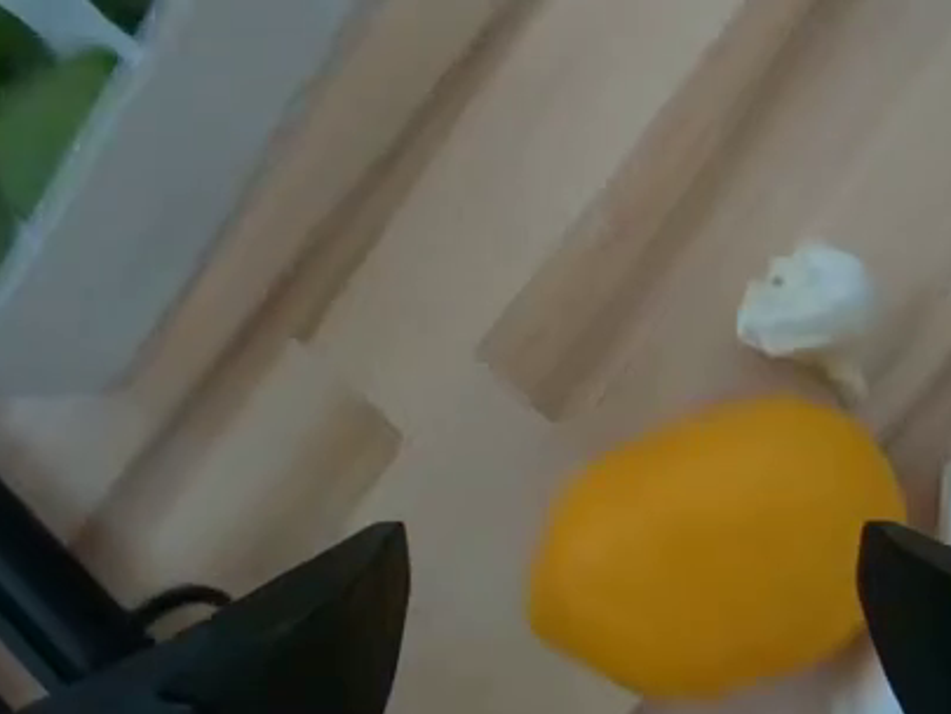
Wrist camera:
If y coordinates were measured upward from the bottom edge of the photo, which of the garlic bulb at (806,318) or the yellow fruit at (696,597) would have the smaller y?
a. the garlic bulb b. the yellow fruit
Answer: b
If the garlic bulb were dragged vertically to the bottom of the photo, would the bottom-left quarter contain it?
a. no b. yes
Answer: a
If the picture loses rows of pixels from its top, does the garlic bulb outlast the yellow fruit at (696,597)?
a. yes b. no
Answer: b
